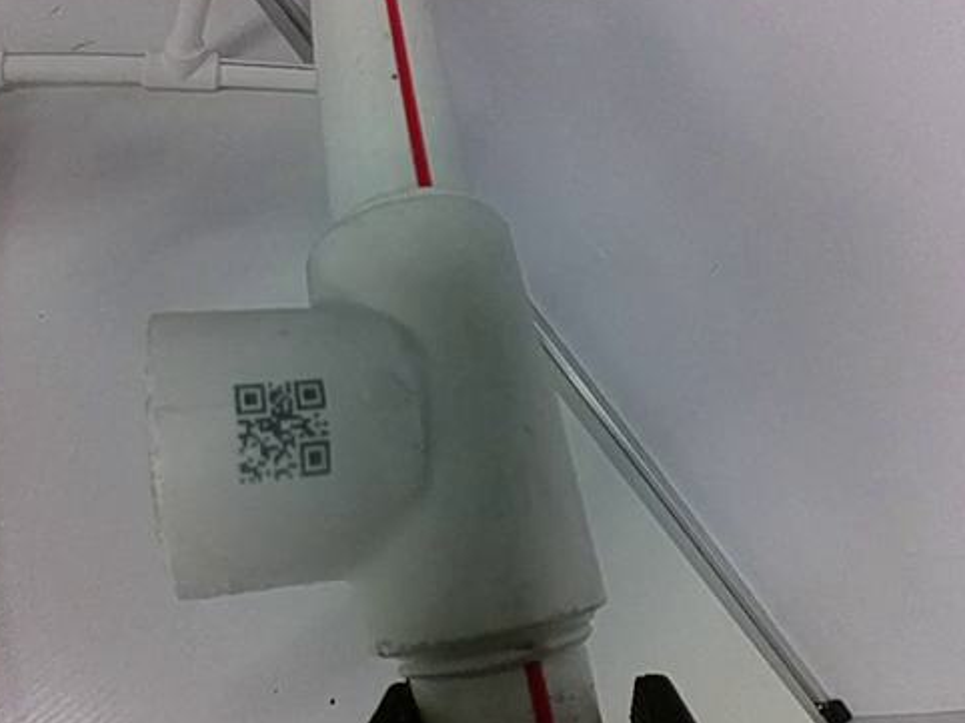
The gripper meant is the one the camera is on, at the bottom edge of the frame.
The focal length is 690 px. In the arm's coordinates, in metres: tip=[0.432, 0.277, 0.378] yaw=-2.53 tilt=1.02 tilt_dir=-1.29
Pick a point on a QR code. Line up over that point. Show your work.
QR code: pixel (283, 427)
Where the gripper would land: (549, 703)
Error right in the image ≈ -0.045 m
Error up in the image ≈ 0.029 m
Image right, in the arm's axes = (cos(yaw), sin(yaw)) = (cos(-2.53), sin(-2.53)) = (-0.819, -0.574)
Image up, in the arm's axes = (-sin(yaw), cos(yaw)) = (0.574, -0.819)
Move = error right · image right + error up · image up = -0.045 · (-0.819, -0.574) + 0.029 · (0.574, -0.819) = (0.054, 0.002) m
Target = tip + move = (0.432, 0.277) + (0.054, 0.002) = (0.486, 0.279) m
Distance to move = √(0.054² + 0.002²) = 0.054 m
Lined up to begin with (within 0.02 m)? 0.054 ≥ 0.02, so no
